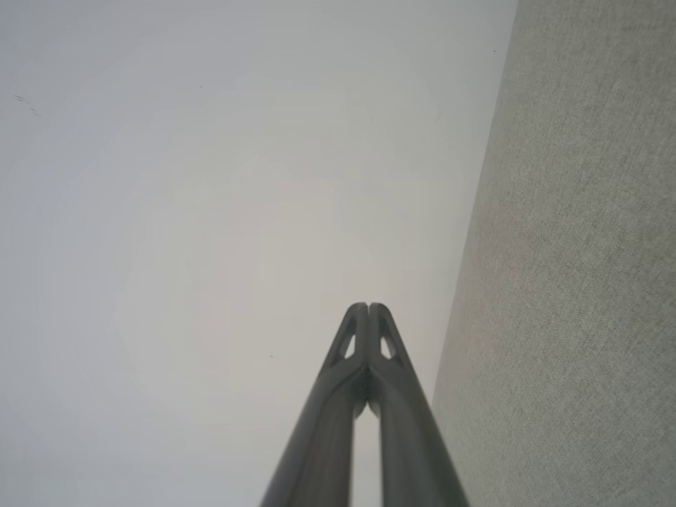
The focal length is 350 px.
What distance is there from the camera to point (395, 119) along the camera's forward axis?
0.503 metres

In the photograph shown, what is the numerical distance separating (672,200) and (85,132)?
24.53 inches

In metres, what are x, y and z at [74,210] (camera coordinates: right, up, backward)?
(-0.395, 0.065, -0.540)

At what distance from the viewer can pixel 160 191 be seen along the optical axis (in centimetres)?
53.3

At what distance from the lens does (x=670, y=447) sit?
123 mm

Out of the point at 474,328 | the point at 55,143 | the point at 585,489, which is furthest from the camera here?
the point at 55,143

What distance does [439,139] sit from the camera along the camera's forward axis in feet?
1.685

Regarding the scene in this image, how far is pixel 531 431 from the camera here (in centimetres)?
22.1

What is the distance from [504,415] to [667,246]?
0.191 m

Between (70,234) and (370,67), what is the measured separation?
0.517 meters

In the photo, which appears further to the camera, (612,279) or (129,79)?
(129,79)

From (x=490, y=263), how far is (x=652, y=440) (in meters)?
0.186

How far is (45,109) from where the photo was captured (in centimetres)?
47.8

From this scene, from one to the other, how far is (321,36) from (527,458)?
1.686 ft

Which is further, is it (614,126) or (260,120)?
(260,120)

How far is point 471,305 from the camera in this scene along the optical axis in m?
0.351

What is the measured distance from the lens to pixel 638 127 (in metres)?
0.140

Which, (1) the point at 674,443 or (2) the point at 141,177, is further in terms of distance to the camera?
(2) the point at 141,177

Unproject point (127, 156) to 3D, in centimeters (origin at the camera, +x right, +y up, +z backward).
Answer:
(-29.9, 13.8, -50.9)

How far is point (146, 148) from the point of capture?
0.505m

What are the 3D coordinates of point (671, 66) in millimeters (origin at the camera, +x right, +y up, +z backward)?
(133, 75, -123)

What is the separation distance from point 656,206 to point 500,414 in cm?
20.7

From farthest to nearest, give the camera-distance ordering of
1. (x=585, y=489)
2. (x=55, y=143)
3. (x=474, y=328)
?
(x=55, y=143)
(x=474, y=328)
(x=585, y=489)
